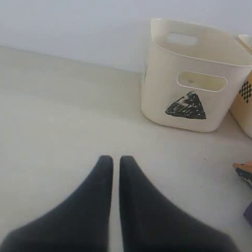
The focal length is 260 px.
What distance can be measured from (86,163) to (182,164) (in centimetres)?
15.1

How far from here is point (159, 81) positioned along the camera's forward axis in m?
0.436

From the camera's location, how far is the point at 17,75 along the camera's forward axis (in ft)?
1.828

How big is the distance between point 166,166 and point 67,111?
0.682 ft

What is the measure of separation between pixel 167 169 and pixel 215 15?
0.415m

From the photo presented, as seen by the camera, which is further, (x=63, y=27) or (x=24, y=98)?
(x=63, y=27)

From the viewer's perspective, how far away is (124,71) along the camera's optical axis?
684mm

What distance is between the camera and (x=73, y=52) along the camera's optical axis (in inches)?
26.52

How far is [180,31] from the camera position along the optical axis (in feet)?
2.032

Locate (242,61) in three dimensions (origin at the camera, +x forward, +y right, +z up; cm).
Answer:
(48.6, 21.8, 12.1)

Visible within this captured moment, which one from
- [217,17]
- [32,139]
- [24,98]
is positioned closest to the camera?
[32,139]

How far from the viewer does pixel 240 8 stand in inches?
23.50

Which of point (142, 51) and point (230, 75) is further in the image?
point (142, 51)

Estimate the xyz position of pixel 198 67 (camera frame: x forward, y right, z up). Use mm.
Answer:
(409, 115, 93)

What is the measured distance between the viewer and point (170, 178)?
15.09 inches

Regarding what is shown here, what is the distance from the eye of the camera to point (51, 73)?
59.2 cm

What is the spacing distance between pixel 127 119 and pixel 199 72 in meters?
0.156
